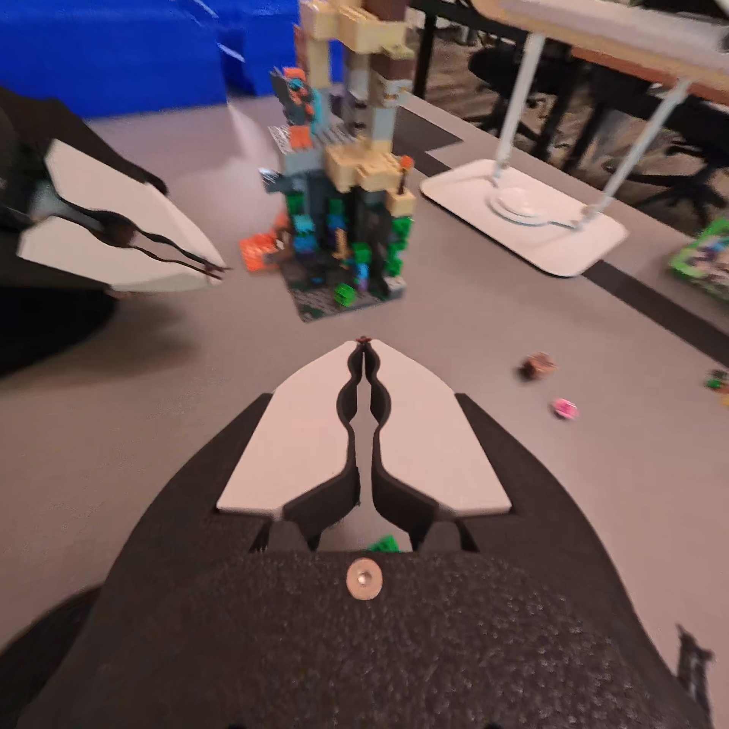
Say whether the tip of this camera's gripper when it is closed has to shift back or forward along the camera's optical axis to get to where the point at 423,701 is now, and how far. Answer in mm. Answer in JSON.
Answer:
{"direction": "back", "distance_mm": 106}

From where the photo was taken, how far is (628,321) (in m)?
0.295

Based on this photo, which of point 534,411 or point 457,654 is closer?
point 457,654

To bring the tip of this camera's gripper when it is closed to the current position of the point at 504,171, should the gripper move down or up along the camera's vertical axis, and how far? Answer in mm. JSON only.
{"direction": "up", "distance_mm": 261}

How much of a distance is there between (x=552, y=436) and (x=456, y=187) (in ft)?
1.127

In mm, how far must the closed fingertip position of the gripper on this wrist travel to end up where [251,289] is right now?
185

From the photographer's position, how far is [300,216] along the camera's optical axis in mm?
271

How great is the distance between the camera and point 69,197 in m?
0.159

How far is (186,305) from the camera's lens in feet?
0.877

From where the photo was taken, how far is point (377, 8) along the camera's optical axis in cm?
18.1

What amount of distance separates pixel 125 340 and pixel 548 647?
0.983 feet

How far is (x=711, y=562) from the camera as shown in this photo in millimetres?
185

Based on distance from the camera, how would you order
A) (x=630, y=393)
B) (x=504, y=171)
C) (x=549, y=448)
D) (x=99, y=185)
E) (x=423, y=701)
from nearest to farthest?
(x=423, y=701) → (x=99, y=185) → (x=549, y=448) → (x=630, y=393) → (x=504, y=171)

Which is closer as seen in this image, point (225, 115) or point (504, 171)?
point (504, 171)

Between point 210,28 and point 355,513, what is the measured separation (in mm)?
660

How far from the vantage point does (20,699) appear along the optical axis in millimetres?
122

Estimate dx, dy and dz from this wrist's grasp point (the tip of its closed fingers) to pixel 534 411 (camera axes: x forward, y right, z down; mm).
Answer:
(89, 129, 45)

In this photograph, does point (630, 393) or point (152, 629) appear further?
point (630, 393)

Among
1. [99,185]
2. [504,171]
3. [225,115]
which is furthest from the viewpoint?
[225,115]

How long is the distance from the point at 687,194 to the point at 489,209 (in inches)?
82.79

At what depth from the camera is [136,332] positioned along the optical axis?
0.247 m

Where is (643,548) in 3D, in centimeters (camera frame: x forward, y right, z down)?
(18.7, 17.0, 11.3)

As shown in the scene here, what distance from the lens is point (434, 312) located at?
0.284 metres

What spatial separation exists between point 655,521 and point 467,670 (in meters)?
0.240

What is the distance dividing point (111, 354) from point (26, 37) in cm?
45.8

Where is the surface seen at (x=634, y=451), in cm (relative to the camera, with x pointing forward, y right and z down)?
(22.1, 19.5, 6.3)

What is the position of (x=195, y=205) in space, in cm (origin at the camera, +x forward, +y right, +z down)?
(35.2, -19.4, -18.3)
